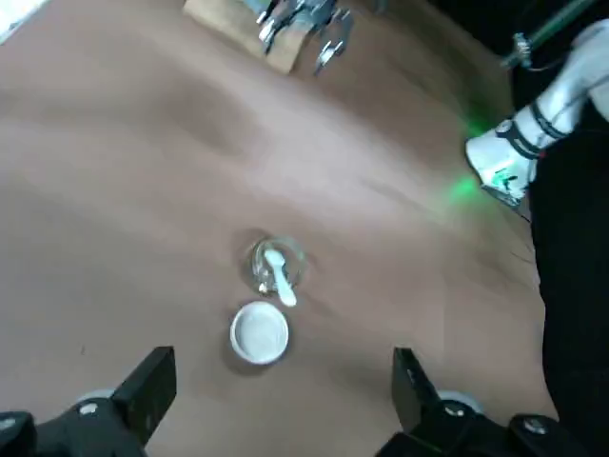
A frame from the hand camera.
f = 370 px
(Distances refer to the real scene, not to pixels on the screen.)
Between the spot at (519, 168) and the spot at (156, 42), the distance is 883 millimetres.
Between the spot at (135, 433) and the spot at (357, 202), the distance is 664 millimetres.
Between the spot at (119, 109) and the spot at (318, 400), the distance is 541 millimetres.
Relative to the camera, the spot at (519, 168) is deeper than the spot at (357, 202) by 200 millimetres.
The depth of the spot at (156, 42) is 664 millimetres.
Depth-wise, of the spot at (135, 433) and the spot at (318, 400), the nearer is the spot at (135, 433).
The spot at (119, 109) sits 577 millimetres from the camera.
